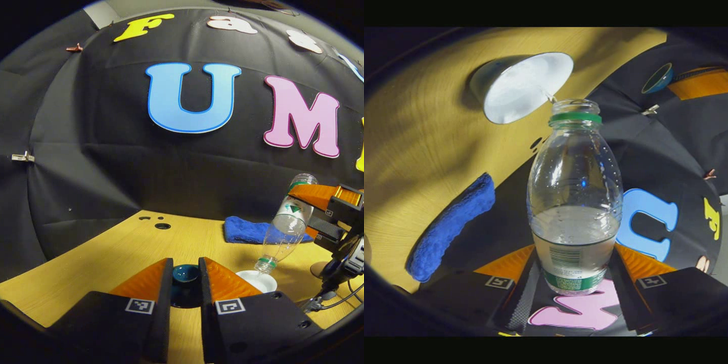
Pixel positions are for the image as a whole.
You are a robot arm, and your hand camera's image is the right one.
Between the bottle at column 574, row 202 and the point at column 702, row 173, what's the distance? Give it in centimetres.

Approx. 102.2 centimetres.

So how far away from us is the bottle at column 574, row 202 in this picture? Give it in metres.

Approx. 0.091 metres.

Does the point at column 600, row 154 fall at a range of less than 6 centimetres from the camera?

Nope.

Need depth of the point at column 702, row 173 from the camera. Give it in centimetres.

Approx. 63.8 centimetres.

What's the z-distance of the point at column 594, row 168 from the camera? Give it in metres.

Approx. 0.091 metres.

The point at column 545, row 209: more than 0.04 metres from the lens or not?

Yep.

